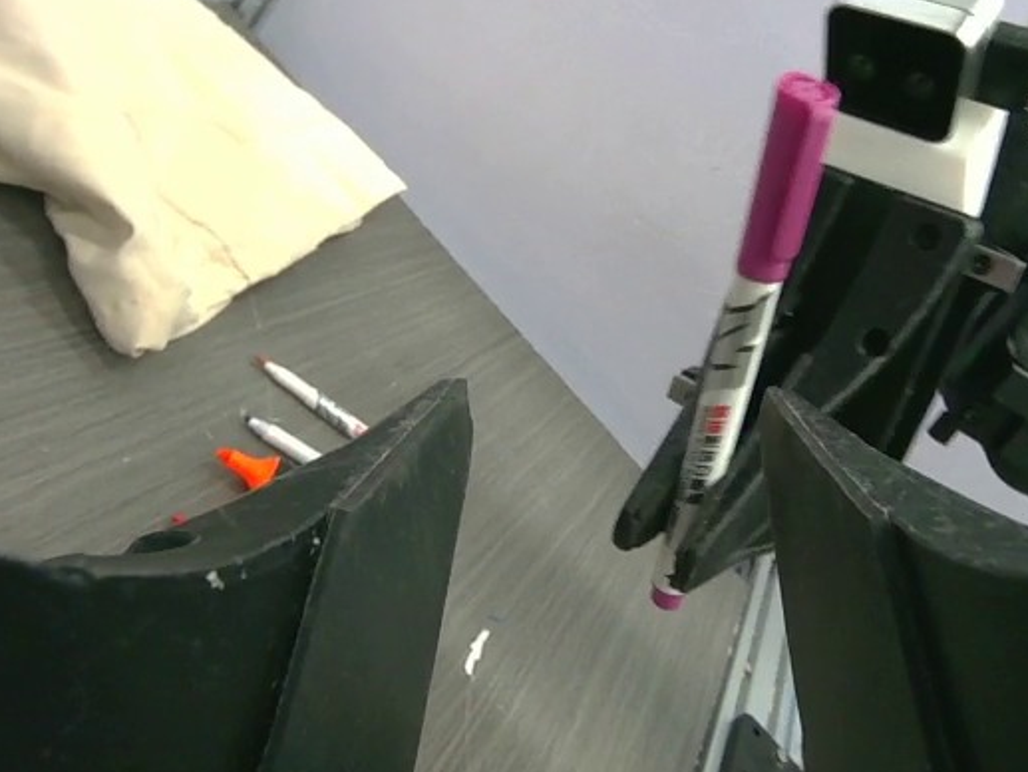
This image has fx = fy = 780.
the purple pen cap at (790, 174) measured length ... 4.2 centimeters
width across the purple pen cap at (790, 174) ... 1.2 centimeters
